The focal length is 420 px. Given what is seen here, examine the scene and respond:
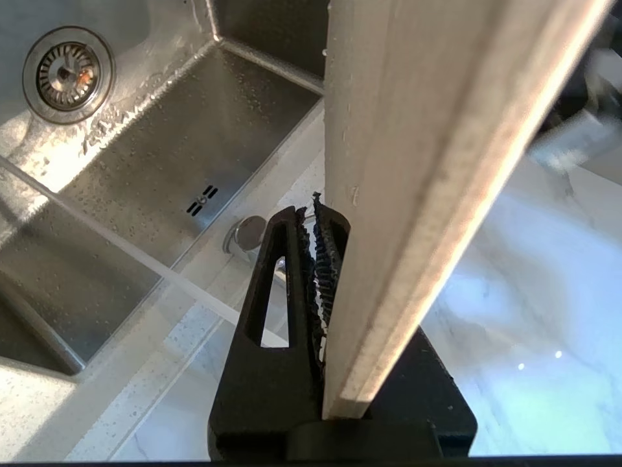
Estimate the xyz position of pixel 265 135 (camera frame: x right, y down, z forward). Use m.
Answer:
(-0.067, -0.139, 0.588)

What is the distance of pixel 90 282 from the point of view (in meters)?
0.486

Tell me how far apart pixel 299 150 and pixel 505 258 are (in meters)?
0.337

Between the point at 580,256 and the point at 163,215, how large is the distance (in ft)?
1.939

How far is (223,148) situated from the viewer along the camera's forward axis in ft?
1.883

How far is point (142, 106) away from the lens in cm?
58.3

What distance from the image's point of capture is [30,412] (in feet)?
1.218

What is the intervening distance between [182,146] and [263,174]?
0.124 meters

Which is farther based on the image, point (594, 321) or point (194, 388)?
point (594, 321)

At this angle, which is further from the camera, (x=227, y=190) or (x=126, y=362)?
(x=227, y=190)

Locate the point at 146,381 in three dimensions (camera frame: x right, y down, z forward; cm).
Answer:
(-21.4, 19.3, 52.3)

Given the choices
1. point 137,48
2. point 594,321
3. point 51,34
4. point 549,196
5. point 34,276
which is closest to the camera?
point 51,34

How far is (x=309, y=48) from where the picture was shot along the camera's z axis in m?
0.584

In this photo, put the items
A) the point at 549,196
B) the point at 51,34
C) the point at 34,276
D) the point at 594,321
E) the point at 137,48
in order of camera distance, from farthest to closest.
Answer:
1. the point at 549,196
2. the point at 594,321
3. the point at 137,48
4. the point at 34,276
5. the point at 51,34

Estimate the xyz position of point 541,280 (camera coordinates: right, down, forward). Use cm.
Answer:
(32.1, 6.6, 61.4)

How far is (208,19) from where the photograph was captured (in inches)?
24.12

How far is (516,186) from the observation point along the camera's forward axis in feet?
2.229

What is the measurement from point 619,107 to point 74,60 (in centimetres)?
51.9

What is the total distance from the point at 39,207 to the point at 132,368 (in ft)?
0.796

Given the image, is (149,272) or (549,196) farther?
(549,196)

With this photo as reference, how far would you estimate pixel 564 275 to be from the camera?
0.619 meters

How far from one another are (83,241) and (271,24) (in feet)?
1.287

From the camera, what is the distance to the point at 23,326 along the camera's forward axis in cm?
44.0
